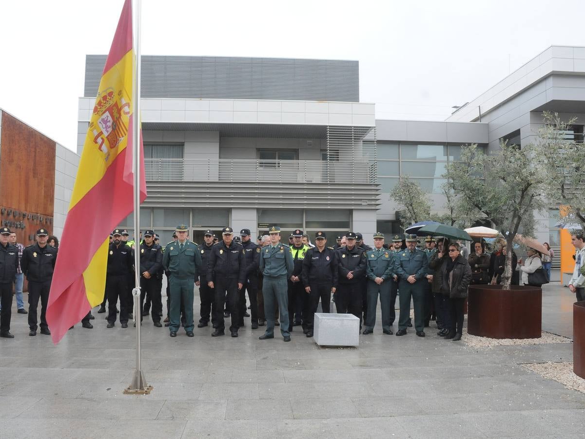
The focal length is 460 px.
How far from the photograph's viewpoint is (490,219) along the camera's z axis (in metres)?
10.6

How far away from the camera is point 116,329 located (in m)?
9.37

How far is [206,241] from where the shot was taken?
954 centimetres

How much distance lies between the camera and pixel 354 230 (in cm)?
1960

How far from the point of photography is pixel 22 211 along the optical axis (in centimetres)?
1507

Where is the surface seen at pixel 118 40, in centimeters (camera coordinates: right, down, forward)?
(-204, -209, 538)

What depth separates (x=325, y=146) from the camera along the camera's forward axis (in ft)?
70.6

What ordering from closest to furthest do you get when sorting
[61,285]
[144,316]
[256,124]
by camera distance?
[61,285]
[144,316]
[256,124]

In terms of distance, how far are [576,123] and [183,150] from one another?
17.7m

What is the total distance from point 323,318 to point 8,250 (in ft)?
19.7

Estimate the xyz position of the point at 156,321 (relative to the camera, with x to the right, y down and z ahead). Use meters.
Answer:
(-2.86, 2.13, 9.65)

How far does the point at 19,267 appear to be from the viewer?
11.0m

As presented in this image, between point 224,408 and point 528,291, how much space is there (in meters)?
5.73

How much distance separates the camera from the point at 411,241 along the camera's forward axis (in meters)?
9.11

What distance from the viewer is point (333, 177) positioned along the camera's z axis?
20557 millimetres

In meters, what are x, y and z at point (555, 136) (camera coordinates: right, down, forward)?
(4.14, -1.31, 7.37)

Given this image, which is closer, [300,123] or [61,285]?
[61,285]

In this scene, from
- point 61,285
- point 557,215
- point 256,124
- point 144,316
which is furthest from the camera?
point 256,124

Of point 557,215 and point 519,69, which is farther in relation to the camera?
point 519,69

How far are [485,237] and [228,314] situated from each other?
7.69m

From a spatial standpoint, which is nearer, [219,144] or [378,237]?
[378,237]

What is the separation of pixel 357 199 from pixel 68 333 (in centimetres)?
1354

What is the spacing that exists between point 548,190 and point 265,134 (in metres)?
15.3
